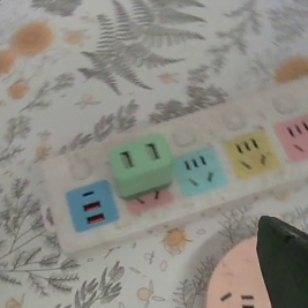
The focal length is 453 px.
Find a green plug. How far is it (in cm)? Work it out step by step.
Location: (141, 166)
Endpoints: (113, 175), (172, 156)
Size in pixels = sqrt((172 - 113)^2 + (175 - 156)^2) = 62 px
Real size: about 4.1 cm
Depth = focal length * real size / size in pixels = 453 * 4.1 / 62 = 30.0 cm
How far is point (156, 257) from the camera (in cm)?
35.0
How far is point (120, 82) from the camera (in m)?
0.413
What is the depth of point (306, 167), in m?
0.333
